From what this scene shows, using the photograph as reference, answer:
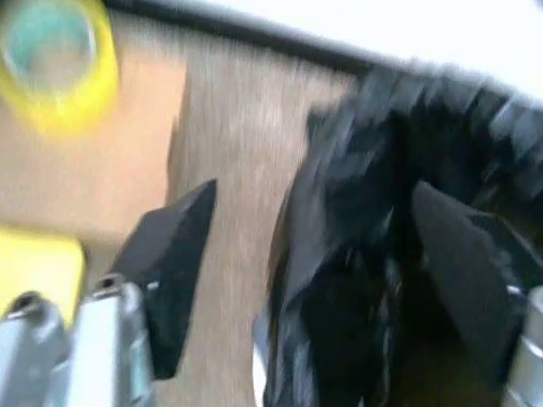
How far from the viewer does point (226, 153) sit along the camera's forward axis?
1.562 feet

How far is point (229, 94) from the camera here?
1.597ft

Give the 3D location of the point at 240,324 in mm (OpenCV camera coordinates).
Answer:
(-38, 112, 432)

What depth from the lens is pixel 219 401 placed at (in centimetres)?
39.7

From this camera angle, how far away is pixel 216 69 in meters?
0.493

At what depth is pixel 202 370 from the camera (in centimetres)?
40.7

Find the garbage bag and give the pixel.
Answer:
(342, 267)

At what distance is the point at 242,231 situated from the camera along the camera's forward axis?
1.501ft

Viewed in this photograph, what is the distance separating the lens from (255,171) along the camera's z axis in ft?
1.557

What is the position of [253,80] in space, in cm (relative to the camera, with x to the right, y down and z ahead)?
(-2.5, -13.1, 49.6)

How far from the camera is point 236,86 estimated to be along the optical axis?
1.607 ft
